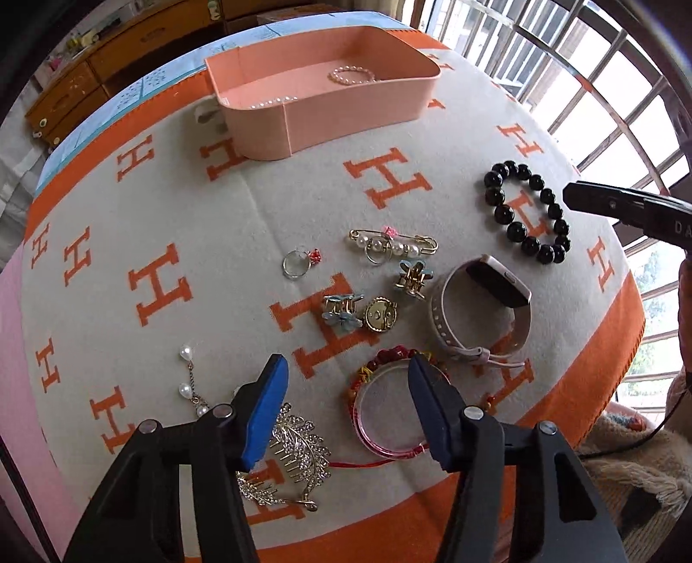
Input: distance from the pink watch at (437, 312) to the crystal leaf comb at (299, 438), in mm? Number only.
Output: 103
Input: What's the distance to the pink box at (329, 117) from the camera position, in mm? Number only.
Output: 152
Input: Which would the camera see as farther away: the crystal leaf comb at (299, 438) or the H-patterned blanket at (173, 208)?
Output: H-patterned blanket
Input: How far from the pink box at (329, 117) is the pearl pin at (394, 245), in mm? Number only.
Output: 99
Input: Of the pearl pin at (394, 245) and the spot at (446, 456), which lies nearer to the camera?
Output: spot at (446, 456)
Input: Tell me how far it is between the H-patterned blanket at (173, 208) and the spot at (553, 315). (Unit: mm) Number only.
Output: 291
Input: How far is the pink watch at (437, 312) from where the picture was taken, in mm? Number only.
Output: 142
